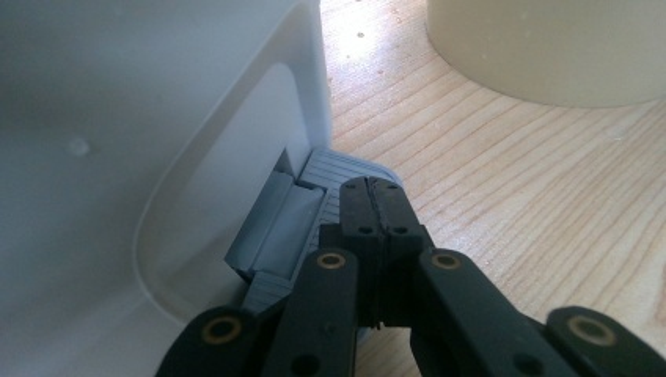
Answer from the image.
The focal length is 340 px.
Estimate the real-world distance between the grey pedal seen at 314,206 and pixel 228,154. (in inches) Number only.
1.4

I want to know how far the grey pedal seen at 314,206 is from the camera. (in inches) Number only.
4.0

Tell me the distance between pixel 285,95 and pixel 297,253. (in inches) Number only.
1.7

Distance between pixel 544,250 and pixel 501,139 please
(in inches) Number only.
1.9

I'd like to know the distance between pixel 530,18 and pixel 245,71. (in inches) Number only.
4.4

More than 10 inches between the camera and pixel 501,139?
No

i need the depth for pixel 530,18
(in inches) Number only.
4.8

